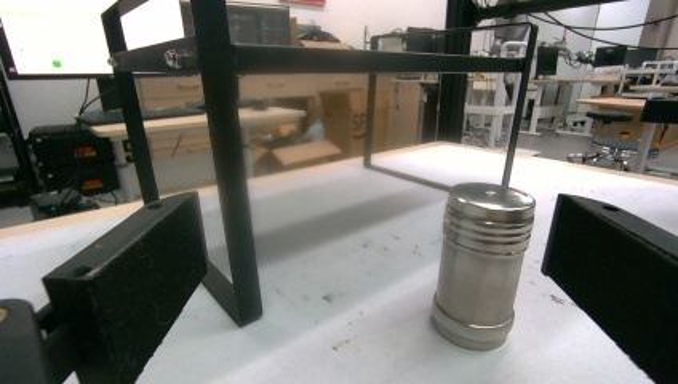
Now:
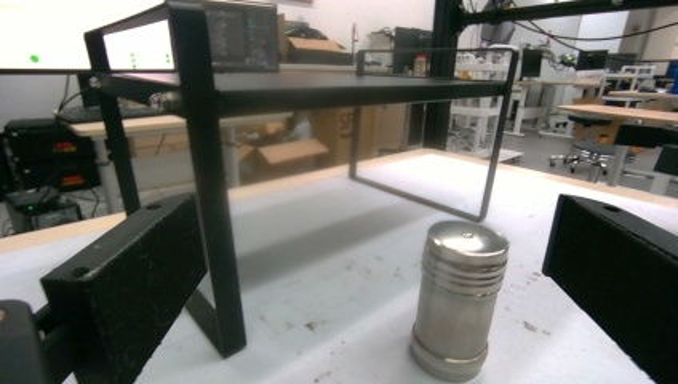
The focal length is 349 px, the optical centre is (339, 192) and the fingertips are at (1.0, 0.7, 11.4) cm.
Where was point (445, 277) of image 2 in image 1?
[468, 235]
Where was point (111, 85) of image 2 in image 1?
[127, 63]
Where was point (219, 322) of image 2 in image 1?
[236, 293]
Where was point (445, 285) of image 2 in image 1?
[468, 244]
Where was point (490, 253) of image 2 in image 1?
[515, 208]
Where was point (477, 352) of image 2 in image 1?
[502, 318]
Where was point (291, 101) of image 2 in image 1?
[306, 63]
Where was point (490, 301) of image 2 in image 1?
[516, 261]
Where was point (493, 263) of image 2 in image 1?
[519, 218]
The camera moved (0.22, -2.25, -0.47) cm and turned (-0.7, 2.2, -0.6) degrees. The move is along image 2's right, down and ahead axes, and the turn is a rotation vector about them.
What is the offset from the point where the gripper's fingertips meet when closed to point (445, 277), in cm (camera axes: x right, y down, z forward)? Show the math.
Same point in image 1: (468, 235)
Lens distortion: small
Corrected for the turn = (468, 235) rotated by (0.7, -2.2, 0.6) degrees = (452, 231)
Shift in y = 231 - 277 = -46 px
Pixels from centre = 231 - 192 = 39 px
Depth = (focal length * move down - pixels from centre * move ahead) / shift = (349 * (-2.25) - 39 * (-0.47)) / (-46) = (-785.25 - (-18.33)) / (-46) = -766.92 / (-46) = 16.7 cm
Right of the camera = (x - centre x) * depth / focal length = (445 - 339) * 16.7 / 349 = 5.1 cm
Down from the camera = (y - centre y) * depth / focal length = (277 - 192) * 16.7 / 349 = 4.1 cm
Offset = (right, down, depth) - fingertips = (5.1, 4.1, 16.7) - (1.0, 0.7, 11.4) = (4.1, 3.4, 5.3) cm
Is that point where the fingertips would close? no
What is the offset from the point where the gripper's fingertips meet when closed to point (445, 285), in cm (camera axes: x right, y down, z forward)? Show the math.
Same point in image 1: (468, 244)
Lens distortion: small
Corrected for the turn = (468, 244) rotated by (0.7, -2.2, 0.6) degrees = (452, 240)
Shift in y = 240 - 285 = -45 px
Pixels from centre = 240 - 192 = 48 px
Depth = (focal length * move down - pixels from centre * move ahead) / shift = (349 * (-2.25) - 48 * (-0.47)) / (-45) = (-785.25 - (-22.56)) / (-45) = -762.69 / (-45) = 16.9 cm
Right of the camera = (x - centre x) * depth / focal length = (445 - 339) * 16.9 / 349 = 5.1 cm
Down from the camera = (y - centre y) * depth / focal length = (285 - 192) * 16.9 / 349 = 4.5 cm
Offset = (right, down, depth) - fingertips = (5.1, 4.5, 16.9) - (1.0, 0.7, 11.4) = (4.1, 3.8, 5.5) cm
Is that point where the fingertips would close? no
